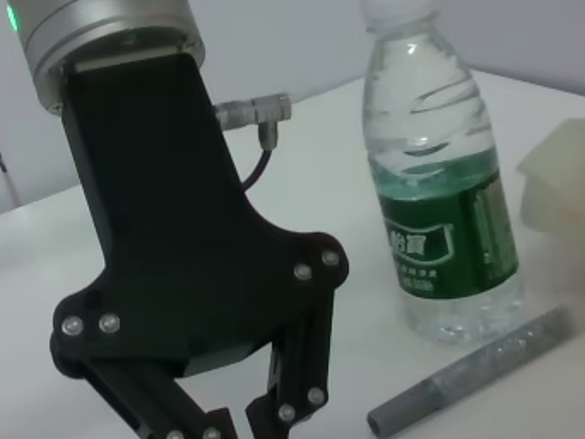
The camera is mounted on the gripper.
Relative to the camera, the upright bottle located at [433, 187] sits at a depth of 0.47 metres.
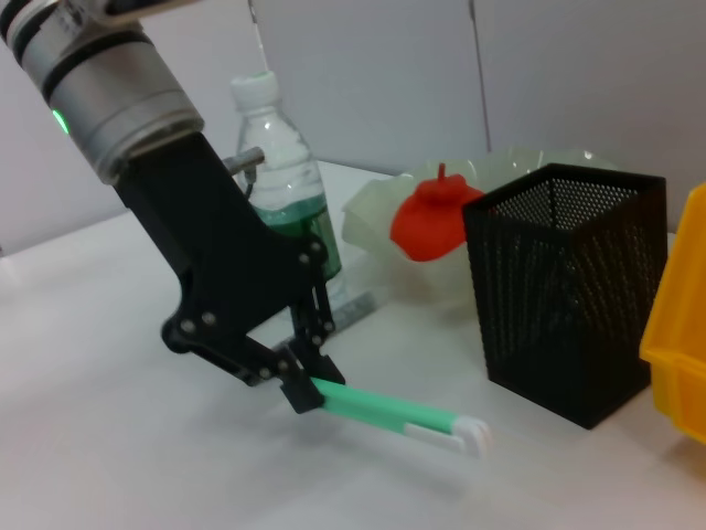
Relative to the camera, the orange located at [436, 215] sits at a depth of 0.50 metres.
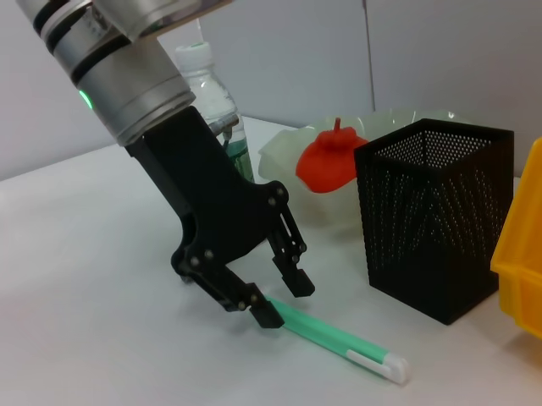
Relative to the camera, the fruit plate located at [279, 154] sits at a depth of 0.55 metres.
